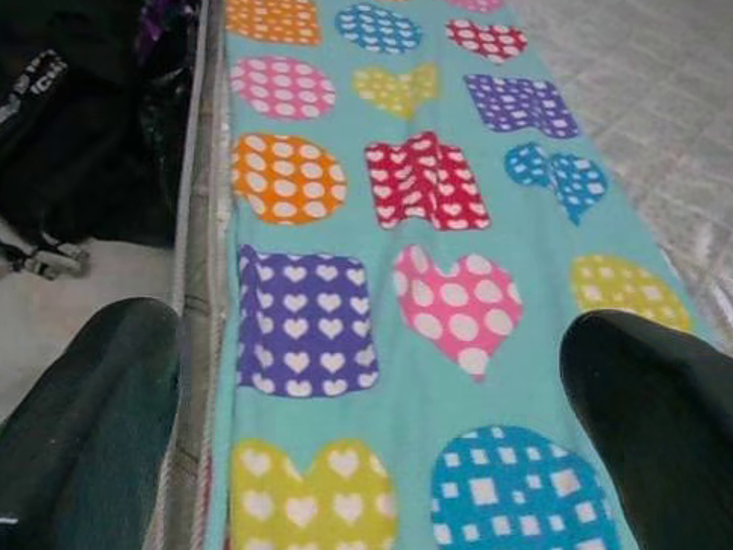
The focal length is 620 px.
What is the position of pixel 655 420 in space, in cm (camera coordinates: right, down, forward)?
(3.6, 1.8, 7.8)

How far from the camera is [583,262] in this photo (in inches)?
16.60

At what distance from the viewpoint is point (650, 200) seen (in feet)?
1.641

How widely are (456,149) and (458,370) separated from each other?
21.1 centimetres

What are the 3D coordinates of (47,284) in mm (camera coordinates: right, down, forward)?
(-359, 10, 682)

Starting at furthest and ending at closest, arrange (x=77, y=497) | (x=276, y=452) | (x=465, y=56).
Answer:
(x=465, y=56), (x=276, y=452), (x=77, y=497)

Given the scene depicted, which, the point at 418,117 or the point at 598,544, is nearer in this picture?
the point at 598,544

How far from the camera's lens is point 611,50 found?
0.702 metres

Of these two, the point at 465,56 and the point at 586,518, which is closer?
the point at 586,518

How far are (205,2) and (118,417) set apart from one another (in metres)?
0.615

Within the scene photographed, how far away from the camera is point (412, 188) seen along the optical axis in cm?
42.4

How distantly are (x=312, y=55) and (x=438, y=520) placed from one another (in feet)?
1.338

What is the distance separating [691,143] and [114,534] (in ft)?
2.069

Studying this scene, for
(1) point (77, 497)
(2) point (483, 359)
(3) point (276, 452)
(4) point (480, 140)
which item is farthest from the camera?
(4) point (480, 140)

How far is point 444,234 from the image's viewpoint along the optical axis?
412 mm

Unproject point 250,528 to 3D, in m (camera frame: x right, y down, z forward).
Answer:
(-0.048, 0.106, 0.254)

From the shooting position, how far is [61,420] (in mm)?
64

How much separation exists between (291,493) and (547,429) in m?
0.137

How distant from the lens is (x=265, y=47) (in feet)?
1.746

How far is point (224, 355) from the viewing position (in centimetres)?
30.9

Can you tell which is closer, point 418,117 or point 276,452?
point 276,452

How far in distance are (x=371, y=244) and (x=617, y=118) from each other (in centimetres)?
32.9

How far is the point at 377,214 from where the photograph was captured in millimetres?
411
